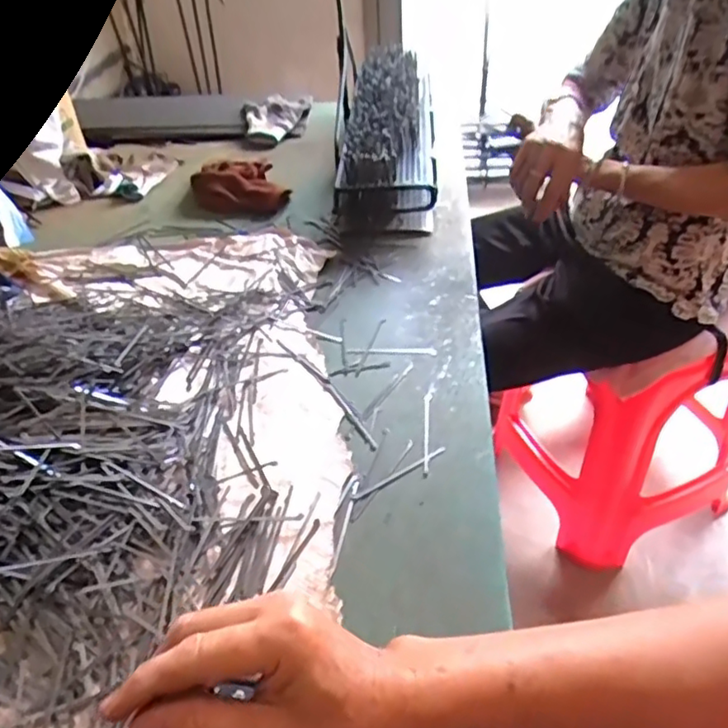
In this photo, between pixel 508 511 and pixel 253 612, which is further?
pixel 508 511

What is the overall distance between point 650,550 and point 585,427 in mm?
346

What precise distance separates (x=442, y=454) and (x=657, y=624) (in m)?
0.30

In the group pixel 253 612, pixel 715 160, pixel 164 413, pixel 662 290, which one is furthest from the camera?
pixel 662 290

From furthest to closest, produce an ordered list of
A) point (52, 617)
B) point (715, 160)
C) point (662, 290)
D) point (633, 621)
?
1. point (662, 290)
2. point (715, 160)
3. point (52, 617)
4. point (633, 621)

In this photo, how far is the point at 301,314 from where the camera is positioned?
2.686ft

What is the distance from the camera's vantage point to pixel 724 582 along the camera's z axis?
117.3 centimetres

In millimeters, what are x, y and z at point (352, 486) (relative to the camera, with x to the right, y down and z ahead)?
(-11, 118, 594)

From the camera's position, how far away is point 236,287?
2.876 feet

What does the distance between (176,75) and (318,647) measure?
200.3 cm

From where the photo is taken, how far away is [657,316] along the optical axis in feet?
2.89

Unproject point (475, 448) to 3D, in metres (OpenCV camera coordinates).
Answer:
(0.111, 0.085, 0.620)

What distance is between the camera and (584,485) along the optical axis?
45.46 inches

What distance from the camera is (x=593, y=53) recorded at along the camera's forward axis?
3.168ft

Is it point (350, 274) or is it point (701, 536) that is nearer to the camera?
point (350, 274)

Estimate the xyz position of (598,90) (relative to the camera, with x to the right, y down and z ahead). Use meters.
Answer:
(0.390, -0.454, 1.027)

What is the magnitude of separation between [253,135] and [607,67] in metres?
0.68

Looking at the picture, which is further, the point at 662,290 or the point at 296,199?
the point at 296,199

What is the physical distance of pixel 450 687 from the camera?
292mm

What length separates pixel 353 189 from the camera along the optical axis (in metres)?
0.93

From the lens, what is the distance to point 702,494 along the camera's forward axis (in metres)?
1.17

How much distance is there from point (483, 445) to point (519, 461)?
678 millimetres

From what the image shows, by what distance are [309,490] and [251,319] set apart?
0.990 feet
